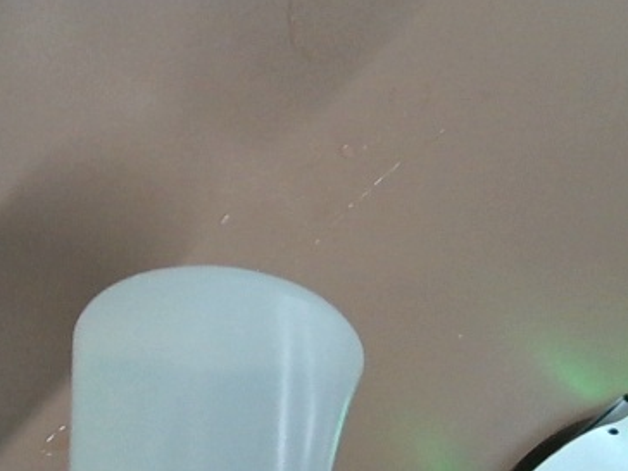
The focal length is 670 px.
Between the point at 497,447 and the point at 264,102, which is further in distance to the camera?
the point at 497,447

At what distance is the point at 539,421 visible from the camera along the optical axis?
543 millimetres

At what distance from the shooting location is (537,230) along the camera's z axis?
1.256 ft

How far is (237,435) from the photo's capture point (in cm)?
12.2

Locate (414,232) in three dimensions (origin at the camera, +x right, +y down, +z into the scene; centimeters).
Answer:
(4.8, -0.1, 33.0)

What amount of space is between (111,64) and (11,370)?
0.127m

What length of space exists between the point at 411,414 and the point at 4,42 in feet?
1.095

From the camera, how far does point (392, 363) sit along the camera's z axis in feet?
1.261

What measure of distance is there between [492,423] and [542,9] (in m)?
0.316

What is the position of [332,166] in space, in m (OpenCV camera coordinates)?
(0.007, -0.028, 0.279)

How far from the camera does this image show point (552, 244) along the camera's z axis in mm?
399

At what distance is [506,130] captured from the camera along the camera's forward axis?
323 millimetres

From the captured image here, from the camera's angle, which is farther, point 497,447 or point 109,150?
point 497,447

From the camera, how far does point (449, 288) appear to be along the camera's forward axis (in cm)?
37.1

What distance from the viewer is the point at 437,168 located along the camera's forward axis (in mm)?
313

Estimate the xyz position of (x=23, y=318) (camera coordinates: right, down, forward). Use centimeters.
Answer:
(-10.9, 3.1, 24.0)

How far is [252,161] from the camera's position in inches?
10.12

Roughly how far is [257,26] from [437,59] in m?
0.083

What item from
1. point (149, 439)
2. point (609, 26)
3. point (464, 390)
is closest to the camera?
point (149, 439)

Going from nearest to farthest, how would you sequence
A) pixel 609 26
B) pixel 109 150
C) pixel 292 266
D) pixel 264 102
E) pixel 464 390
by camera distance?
pixel 109 150, pixel 264 102, pixel 292 266, pixel 609 26, pixel 464 390

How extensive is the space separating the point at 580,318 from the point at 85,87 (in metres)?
0.379

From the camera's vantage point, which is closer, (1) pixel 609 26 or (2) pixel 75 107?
(2) pixel 75 107

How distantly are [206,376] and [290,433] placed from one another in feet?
0.066
